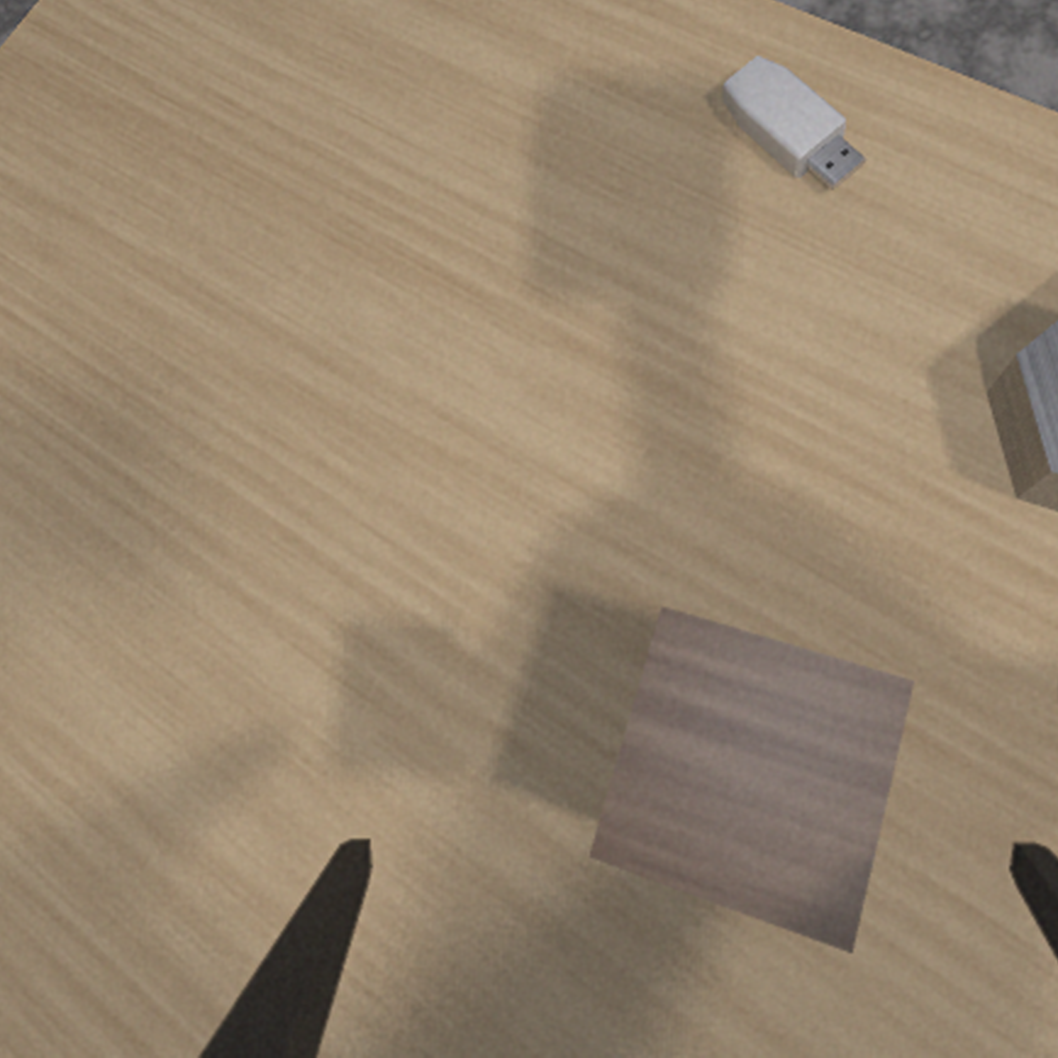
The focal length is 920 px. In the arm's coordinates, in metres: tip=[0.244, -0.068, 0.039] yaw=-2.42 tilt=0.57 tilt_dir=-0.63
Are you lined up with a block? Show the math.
Block: at (754, 776)
Where the gripper would land: (693, 839)
Error right in the image ≈ 0.008 m
Error up in the image ≈ 0.008 m
Image right, in the arm's axes = (cos(yaw), sin(yaw)) = (cos(-2.42), sin(-2.42)) = (-0.751, -0.661)
Image up, in the arm's axes = (-sin(yaw), cos(yaw)) = (0.661, -0.751)
Move = error right · image right + error up · image up = 0.008 · (-0.751, -0.661) + 0.008 · (0.661, -0.751) = (-0.001, -0.011) m
Target = tip + move = (0.244, -0.068) + (-0.001, -0.011) = (0.243, -0.079) m
Length of the move = √((-0.001)² + (-0.011)²) = 0.011 m
Lined up (within 0.02 m)? 0.011 < 0.02, so yes
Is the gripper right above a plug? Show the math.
Plug: at (791, 123)
Where the gripper would land: (693, 839)
Error right in the image ≈ 0.020 m
Error up in the image ≈ 0.118 m
Image right, in the arm's axes = (cos(yaw), sin(yaw)) = (cos(-2.42), sin(-2.42)) = (-0.751, -0.661)
Image up, in the arm's axes = (-sin(yaw), cos(yaw)) = (0.661, -0.751)
Move = error right · image right + error up · image up = 0.020 · (-0.751, -0.661) + 0.118 · (0.661, -0.751) = (0.063, -0.102) m
Target = tip + move = (0.244, -0.068) + (0.063, -0.102) = (0.307, -0.170) m
Length of the move = √(0.063² + (-0.102)²) = 0.120 m
Lined up (within 0.02 m)? 0.120 ≥ 0.02, so no
